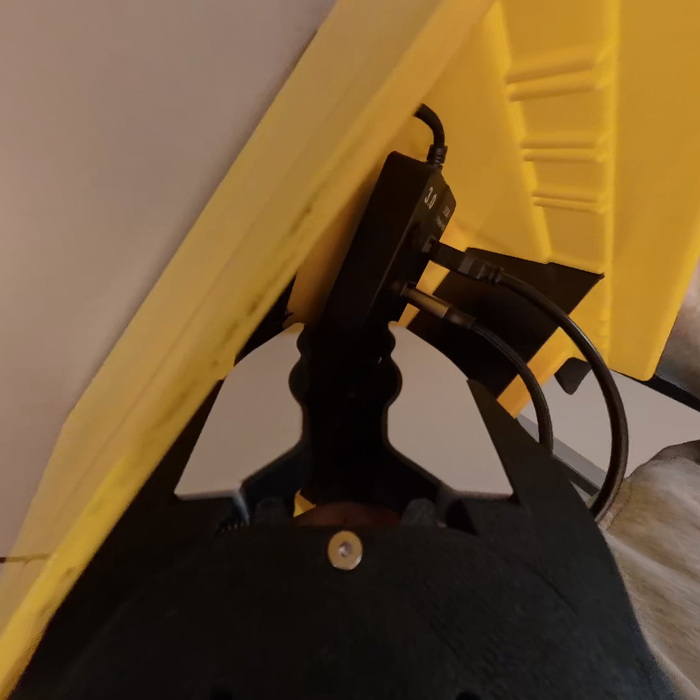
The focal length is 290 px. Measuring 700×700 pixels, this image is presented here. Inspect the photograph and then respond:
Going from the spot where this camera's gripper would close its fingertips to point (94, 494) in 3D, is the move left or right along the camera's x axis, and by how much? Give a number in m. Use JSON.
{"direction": "left", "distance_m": 0.066}

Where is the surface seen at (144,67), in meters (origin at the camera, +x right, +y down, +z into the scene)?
(-0.062, -0.086, 0.089)

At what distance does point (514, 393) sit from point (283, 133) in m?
0.241

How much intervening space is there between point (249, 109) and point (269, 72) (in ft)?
0.046

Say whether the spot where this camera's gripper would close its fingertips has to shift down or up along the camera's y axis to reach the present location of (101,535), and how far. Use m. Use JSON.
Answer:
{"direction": "down", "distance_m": 0.044}

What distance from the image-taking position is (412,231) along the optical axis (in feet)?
0.389

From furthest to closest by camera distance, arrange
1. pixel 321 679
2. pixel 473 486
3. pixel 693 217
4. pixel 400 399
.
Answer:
1. pixel 693 217
2. pixel 400 399
3. pixel 473 486
4. pixel 321 679

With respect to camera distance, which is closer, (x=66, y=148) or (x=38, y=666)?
(x=38, y=666)

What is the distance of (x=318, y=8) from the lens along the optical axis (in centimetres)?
10.3

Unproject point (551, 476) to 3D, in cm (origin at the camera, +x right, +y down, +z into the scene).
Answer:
(4.5, 2.9, 6.6)

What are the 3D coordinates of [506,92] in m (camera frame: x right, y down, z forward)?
(0.053, -0.088, 0.100)

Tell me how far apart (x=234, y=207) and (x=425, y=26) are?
69 mm

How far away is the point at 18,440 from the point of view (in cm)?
11.9

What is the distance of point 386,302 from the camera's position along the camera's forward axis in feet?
0.427

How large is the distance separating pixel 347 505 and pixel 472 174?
17.1 cm

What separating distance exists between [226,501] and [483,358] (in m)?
0.156

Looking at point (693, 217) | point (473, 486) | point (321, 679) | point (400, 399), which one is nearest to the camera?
point (321, 679)

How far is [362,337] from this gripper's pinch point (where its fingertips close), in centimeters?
1.6

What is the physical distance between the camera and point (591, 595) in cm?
4.8

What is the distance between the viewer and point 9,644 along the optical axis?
69 millimetres

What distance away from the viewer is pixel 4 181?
8.6cm

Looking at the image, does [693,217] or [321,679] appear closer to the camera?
[321,679]

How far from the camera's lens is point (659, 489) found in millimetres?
270

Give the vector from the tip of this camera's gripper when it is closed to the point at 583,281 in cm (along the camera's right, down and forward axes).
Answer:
(13.0, -2.9, 1.7)

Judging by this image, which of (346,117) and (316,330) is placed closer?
(346,117)

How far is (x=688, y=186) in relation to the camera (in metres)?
0.100

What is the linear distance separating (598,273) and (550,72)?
10.8 cm
